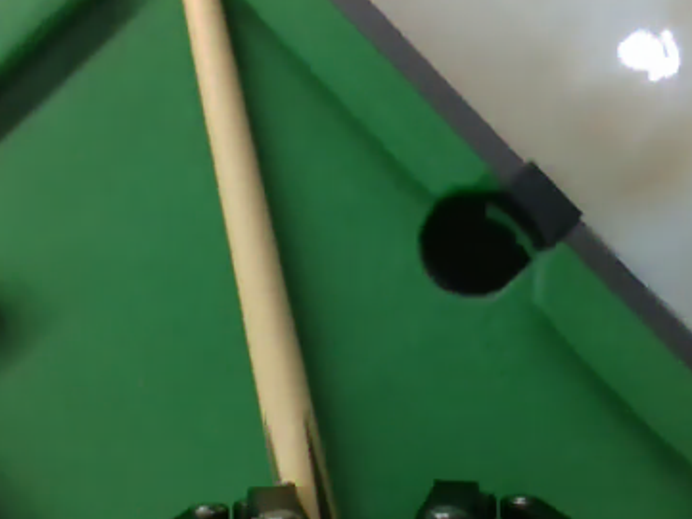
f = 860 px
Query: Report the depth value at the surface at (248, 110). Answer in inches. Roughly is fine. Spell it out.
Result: eleven inches
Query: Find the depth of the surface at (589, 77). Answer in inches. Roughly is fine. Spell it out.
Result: thirteen inches
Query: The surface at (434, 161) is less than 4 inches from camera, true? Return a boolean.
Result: false
